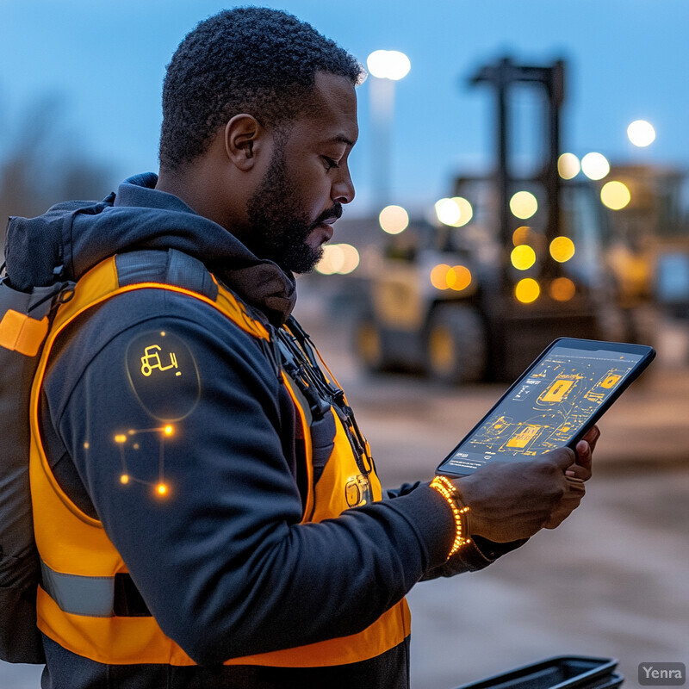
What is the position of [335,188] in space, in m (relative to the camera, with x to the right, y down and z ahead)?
(-0.01, -0.25, 1.57)

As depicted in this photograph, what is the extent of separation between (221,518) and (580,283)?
11.3 m

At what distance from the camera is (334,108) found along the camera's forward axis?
1.51 meters

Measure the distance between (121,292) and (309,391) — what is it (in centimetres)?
33

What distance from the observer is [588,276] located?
13.0m

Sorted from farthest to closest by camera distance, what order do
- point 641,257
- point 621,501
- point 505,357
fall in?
point 641,257, point 505,357, point 621,501

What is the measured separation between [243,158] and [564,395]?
27.1 inches

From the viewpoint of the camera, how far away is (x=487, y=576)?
506 cm

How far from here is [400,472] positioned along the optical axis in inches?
293

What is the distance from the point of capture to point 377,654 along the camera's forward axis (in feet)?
4.97

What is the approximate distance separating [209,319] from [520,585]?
4.01 m

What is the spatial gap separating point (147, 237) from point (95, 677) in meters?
0.63

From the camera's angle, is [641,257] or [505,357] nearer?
[505,357]

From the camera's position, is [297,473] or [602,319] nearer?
[297,473]

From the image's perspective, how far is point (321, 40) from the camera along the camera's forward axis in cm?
154

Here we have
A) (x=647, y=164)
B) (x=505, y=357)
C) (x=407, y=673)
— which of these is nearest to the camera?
(x=407, y=673)

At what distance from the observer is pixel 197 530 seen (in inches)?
47.2

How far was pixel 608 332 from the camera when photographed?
12500 millimetres

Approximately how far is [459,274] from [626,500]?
19.8 ft

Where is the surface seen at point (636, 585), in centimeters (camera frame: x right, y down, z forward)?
(148, 122, 493)

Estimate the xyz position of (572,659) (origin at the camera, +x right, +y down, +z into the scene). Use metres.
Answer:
(0.48, 0.66, 2.03)

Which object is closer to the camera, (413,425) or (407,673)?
(407,673)

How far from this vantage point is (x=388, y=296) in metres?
13.4
